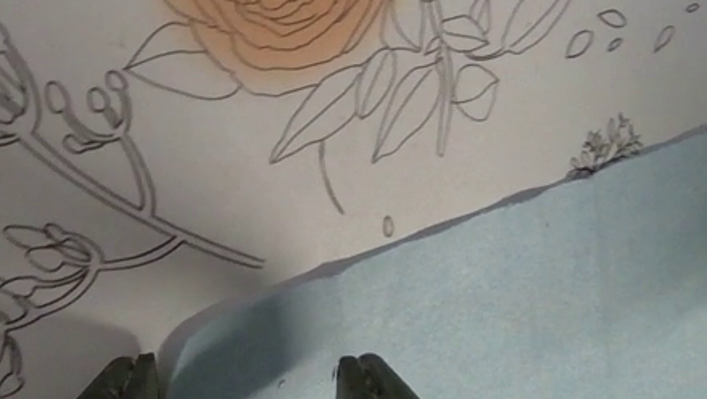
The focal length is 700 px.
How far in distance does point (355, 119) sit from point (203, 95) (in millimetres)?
25

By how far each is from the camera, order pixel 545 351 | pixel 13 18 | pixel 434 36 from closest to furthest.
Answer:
pixel 13 18 < pixel 434 36 < pixel 545 351

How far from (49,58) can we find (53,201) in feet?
0.060

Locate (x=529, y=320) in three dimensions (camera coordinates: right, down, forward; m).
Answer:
(0.031, 0.022, 0.135)

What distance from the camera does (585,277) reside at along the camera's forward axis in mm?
140

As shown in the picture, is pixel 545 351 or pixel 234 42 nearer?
pixel 234 42

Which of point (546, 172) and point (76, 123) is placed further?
point (546, 172)

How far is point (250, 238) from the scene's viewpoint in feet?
0.331

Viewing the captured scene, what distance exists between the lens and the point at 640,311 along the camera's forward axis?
0.495 feet

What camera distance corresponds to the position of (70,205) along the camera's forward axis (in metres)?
0.086

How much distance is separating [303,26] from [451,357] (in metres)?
0.063

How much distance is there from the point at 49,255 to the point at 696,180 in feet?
0.411

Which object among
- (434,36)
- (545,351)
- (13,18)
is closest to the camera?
(13,18)

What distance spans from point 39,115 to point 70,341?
31 millimetres

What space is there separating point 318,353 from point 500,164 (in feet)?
0.144

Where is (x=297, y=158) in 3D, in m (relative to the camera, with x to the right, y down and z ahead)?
(-0.008, -0.006, 0.102)

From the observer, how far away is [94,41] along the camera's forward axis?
83mm

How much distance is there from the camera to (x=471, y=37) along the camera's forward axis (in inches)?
4.49

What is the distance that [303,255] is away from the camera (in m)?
0.106

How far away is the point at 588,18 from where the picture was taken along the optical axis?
127mm

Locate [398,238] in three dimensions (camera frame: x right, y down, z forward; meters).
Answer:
(0.007, 0.006, 0.116)

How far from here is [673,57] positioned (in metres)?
0.140

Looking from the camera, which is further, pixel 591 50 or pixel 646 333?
pixel 646 333
